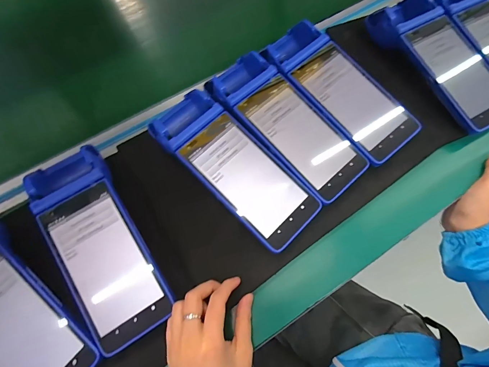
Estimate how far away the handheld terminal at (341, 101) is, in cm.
36.5
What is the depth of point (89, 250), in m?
0.276
